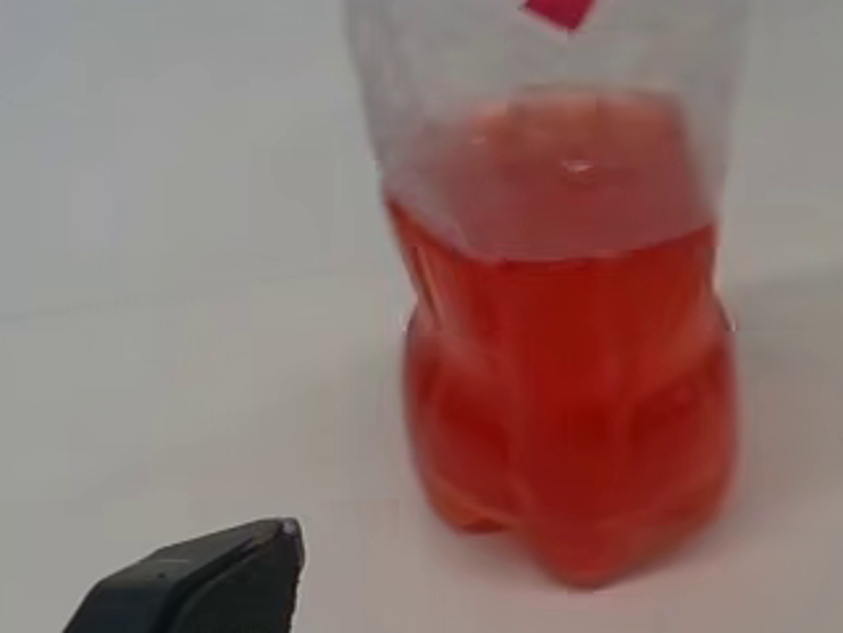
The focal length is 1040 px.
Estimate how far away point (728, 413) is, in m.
0.19
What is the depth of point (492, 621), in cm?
18.8
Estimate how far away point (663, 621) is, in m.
0.19
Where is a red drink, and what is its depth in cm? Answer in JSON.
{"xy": [571, 384], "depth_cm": 16.5}
